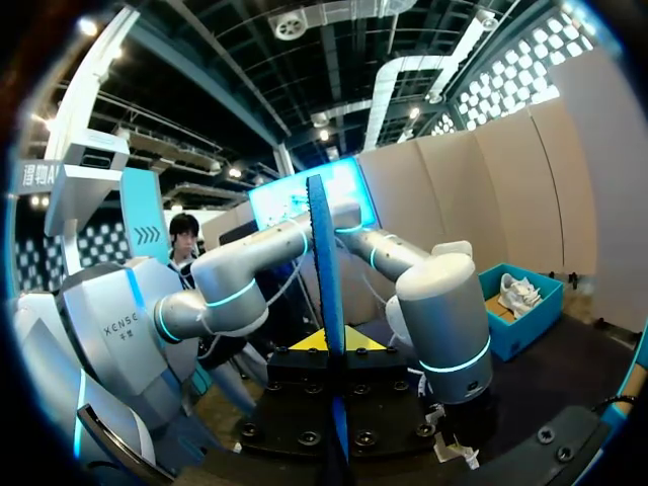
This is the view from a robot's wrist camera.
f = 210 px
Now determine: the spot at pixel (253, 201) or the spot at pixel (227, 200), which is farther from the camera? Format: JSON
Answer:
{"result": "spot at pixel (227, 200)"}
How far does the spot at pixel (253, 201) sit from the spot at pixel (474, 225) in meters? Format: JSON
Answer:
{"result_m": 2.28}
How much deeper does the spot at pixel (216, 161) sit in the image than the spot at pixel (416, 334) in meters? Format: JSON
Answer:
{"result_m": 4.04}
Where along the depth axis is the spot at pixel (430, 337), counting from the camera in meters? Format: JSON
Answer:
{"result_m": 0.19}
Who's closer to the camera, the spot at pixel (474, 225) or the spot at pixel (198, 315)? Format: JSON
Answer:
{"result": "spot at pixel (198, 315)"}
